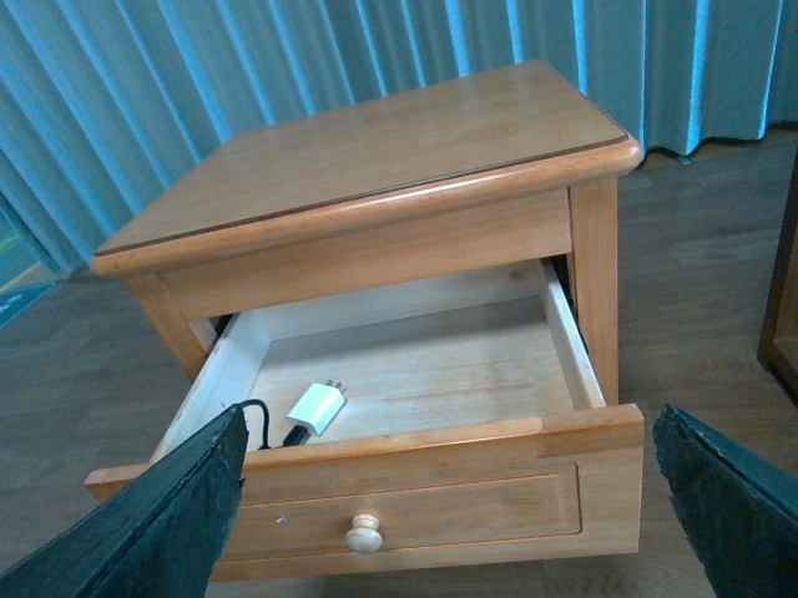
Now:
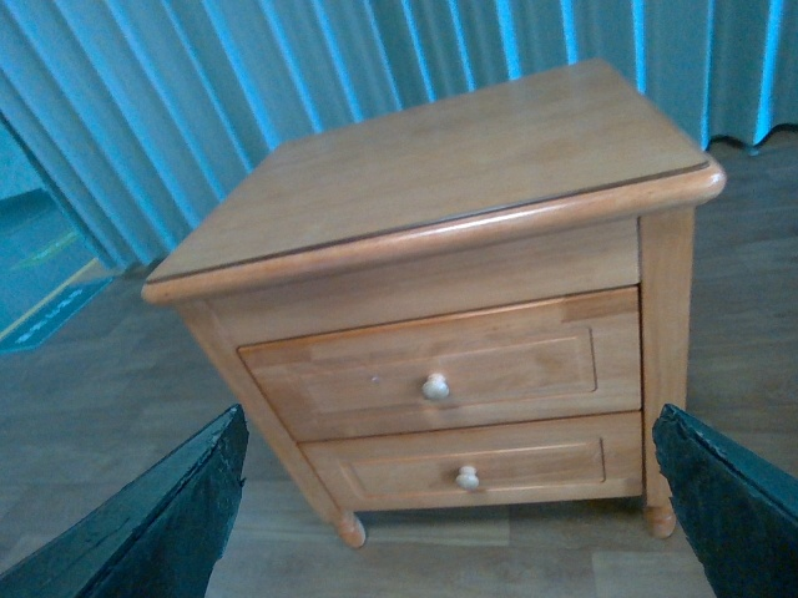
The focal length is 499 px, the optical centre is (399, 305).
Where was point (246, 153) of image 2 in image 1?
[200, 154]
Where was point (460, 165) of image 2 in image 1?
[408, 145]
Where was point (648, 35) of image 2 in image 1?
[589, 49]
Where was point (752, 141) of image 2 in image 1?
[684, 152]
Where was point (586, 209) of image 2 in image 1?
[521, 178]
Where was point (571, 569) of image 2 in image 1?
hidden
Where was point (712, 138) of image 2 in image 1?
[649, 149]
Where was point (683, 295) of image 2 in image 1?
[612, 264]
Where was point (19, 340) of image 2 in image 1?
out of view
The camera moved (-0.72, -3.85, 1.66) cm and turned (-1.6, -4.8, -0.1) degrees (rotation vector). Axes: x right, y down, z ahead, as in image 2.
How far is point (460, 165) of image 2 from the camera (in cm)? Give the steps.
Same point in image 1: (408, 145)
Lens distortion: small
Without the rotation = (408, 145) rotated by (1.6, 4.8, 0.1) degrees = (451, 129)
Disparity in y = 129 - 165 = -36 px
Pixels from centre = 129 - 305 = -176 px
Depth = (focal length * move down - pixels from centre * move ahead) / disparity = (499 * (-3.85) - (-176) * 1.66) / (-36) = (-1921.15 - (-292.16)) / (-36) = -1628.99 / (-36) = 45.2 cm
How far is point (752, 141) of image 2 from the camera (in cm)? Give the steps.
Same point in image 1: (684, 152)
Lens distortion: small
Without the rotation = (684, 152) rotated by (1.6, 4.8, 0.1) degrees = (746, 128)
Disparity in y = 128 - 141 = -13 px
Pixels from centre = 128 - 305 = -177 px
Depth = (focal length * move down - pixels from centre * move ahead) / disparity = (499 * (-3.85) - (-177) * 1.66) / (-13) = (-1921.15 - (-293.82)) / (-13) = -1627.33 / (-13) = 125.2 cm
